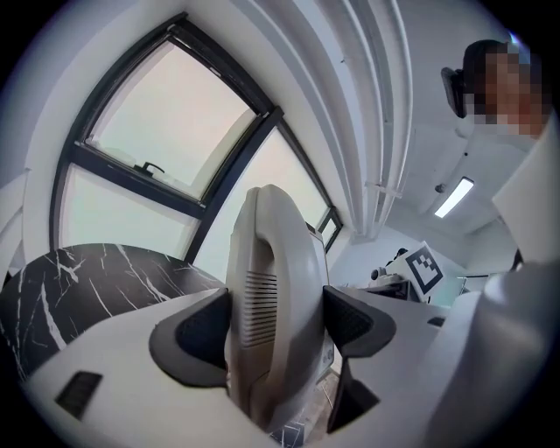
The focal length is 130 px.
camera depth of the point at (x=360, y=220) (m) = 2.53
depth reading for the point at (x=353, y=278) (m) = 3.01
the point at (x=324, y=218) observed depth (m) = 2.03
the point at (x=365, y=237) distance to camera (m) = 3.22
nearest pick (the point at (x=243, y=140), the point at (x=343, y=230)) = point at (x=243, y=140)
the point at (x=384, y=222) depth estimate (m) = 1.93
